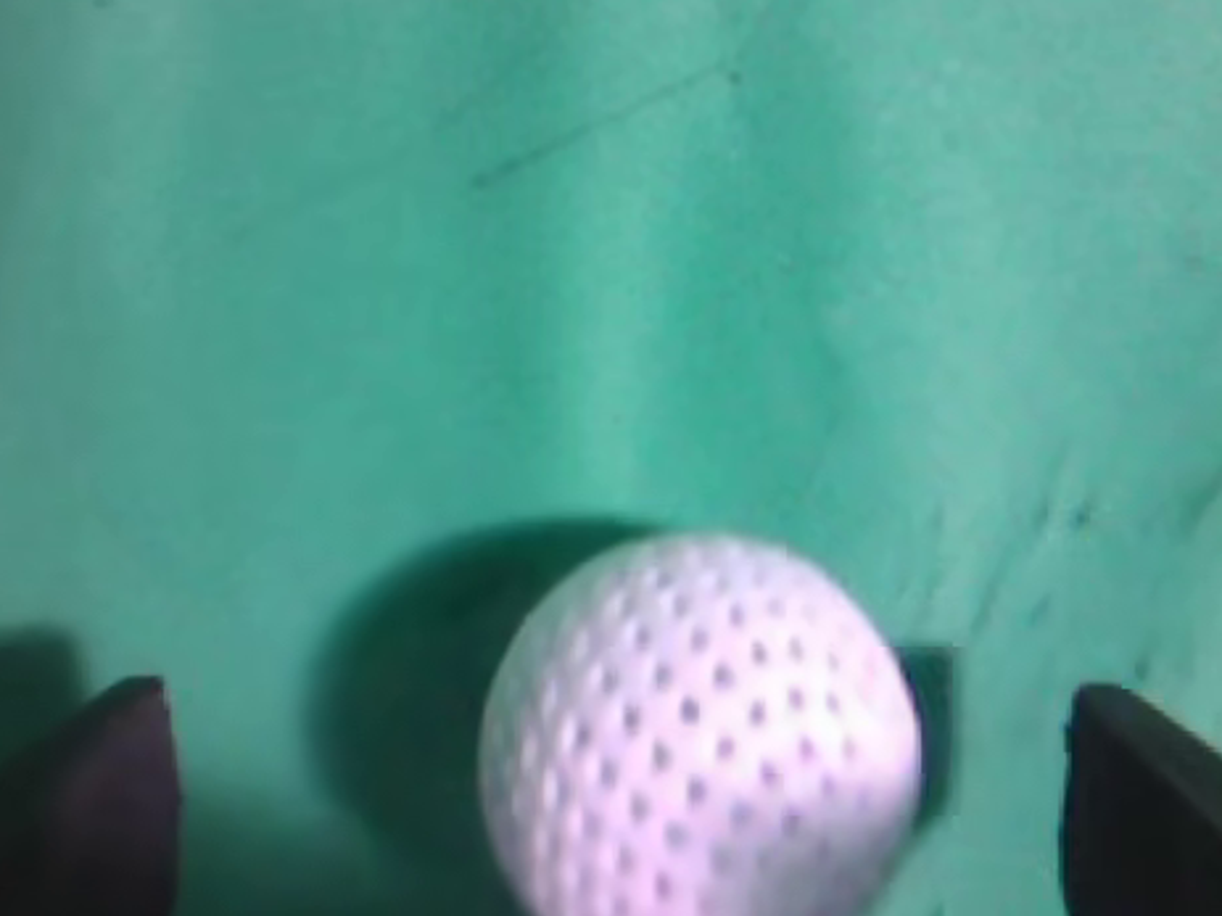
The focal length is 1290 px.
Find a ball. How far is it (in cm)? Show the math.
Location: (700, 766)
Opposite edges: (523, 626), (869, 903)
Span in pixels = √((869 − 523)² + (903 − 626)²) = 443 px
True span ≈ 3.9 cm
Distance = focal length × true span / span in pixels = 1290 × 3.9 / 443 = 11.4 cm
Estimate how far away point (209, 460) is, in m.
0.148
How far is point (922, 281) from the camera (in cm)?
14.2
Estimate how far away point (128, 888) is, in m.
0.106
